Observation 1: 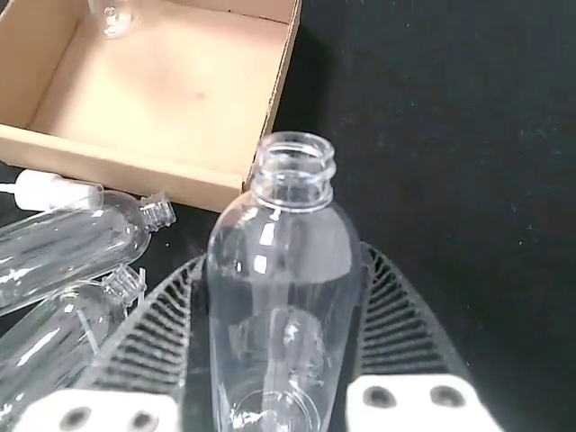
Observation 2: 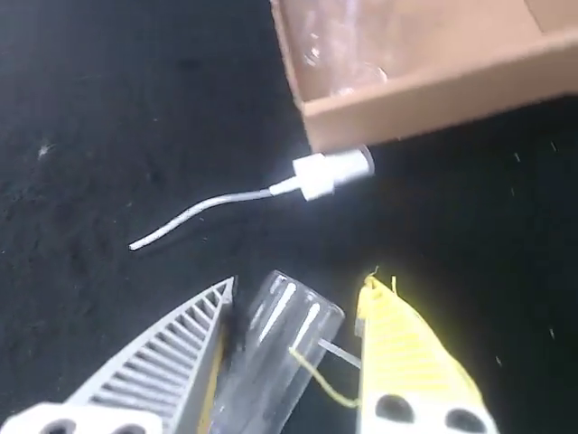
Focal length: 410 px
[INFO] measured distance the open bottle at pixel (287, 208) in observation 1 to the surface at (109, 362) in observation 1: 2.1 inches.
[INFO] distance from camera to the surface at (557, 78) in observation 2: 8.1 inches.
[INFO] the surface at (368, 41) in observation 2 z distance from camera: 11.0 inches.
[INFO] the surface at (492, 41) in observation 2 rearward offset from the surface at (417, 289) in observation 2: 1.4 inches.
